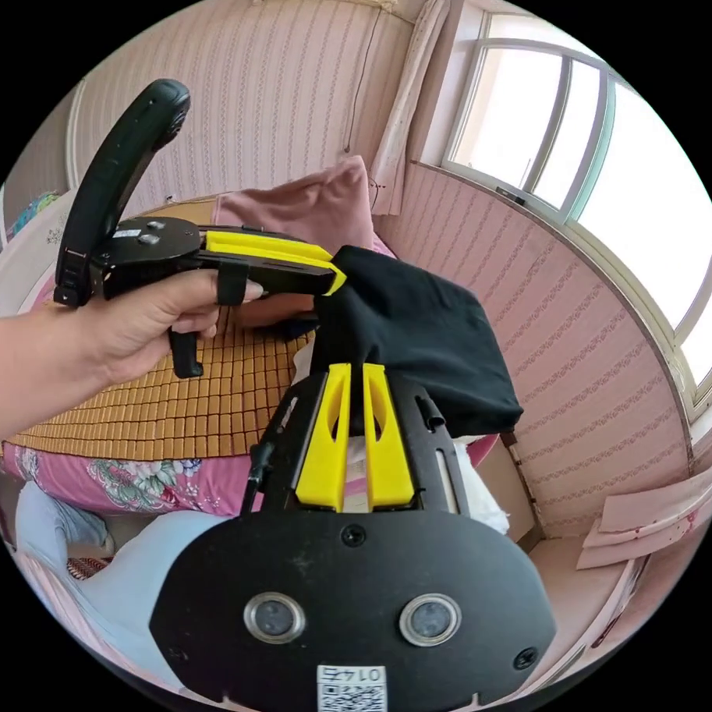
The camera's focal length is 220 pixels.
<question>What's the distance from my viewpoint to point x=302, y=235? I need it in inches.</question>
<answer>14.7 in</answer>
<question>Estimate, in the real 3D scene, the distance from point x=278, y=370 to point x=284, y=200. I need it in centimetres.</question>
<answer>34.8 cm</answer>
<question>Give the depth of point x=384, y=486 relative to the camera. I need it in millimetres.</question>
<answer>60 mm</answer>
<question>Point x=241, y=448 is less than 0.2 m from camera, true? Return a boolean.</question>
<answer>false</answer>
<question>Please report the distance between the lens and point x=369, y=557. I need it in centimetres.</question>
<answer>3.7 cm</answer>
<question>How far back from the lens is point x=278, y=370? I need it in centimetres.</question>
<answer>43.0 cm</answer>
